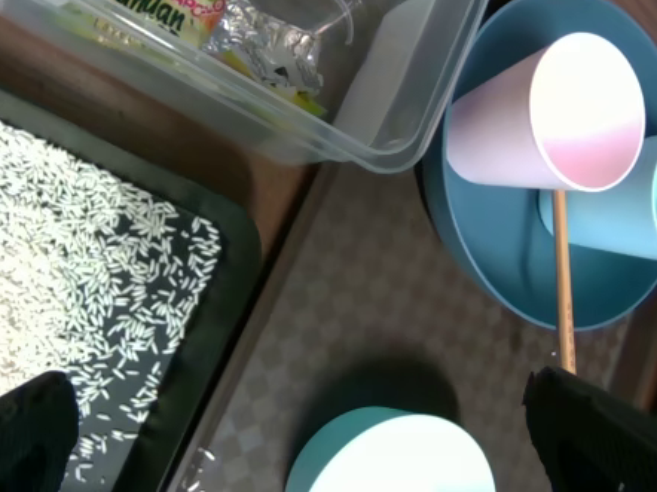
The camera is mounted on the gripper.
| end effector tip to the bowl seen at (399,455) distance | 0.179 metres |
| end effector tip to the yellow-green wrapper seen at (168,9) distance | 0.206 metres |
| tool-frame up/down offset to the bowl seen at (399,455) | 0.140 metres down |
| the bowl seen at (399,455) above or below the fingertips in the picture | below |
